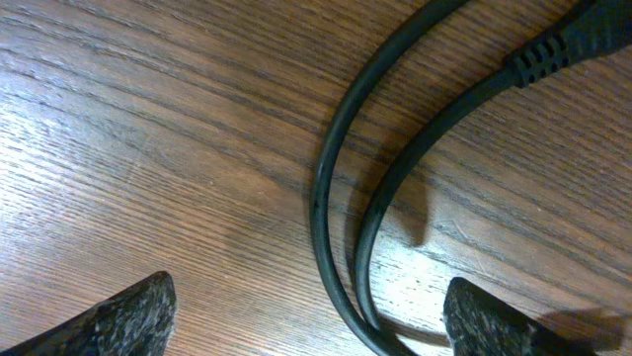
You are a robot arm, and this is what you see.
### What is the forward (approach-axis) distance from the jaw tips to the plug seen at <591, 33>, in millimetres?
about 14mm

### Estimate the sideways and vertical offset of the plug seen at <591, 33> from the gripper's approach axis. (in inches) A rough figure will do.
right: 3in, up: 3in

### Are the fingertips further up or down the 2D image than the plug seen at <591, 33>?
down

